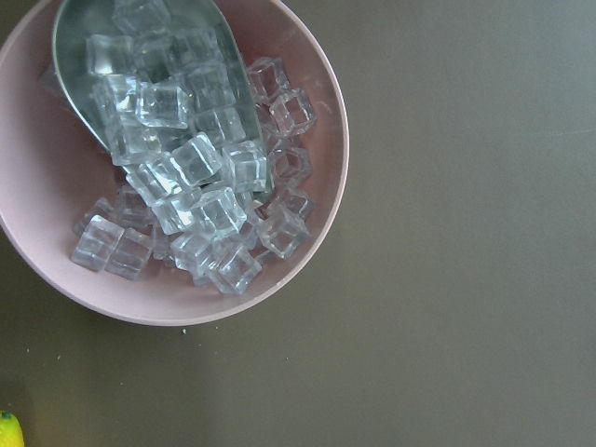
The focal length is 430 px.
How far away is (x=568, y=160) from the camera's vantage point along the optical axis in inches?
13.76

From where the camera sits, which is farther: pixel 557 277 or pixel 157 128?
pixel 557 277

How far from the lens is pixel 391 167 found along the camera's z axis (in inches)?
13.44

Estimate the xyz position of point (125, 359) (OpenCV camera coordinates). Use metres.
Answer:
(-0.137, 0.109, 0.339)

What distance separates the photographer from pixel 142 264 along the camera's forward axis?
10.93 inches

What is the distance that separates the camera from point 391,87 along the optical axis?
1.106ft

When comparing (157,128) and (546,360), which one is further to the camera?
(546,360)

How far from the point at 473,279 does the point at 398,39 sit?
201 mm

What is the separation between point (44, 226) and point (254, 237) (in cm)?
12.5

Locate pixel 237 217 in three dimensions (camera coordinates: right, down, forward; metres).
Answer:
(-0.036, -0.003, 0.250)

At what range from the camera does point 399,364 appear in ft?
1.157

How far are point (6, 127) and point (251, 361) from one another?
0.764ft

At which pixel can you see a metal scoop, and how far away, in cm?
[94,38], 23.2 cm

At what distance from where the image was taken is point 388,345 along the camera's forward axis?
1.152 feet

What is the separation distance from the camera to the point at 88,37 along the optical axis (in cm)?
23.1

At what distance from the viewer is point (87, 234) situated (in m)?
0.262

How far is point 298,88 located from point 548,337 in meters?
0.289

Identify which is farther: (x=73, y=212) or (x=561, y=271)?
(x=561, y=271)
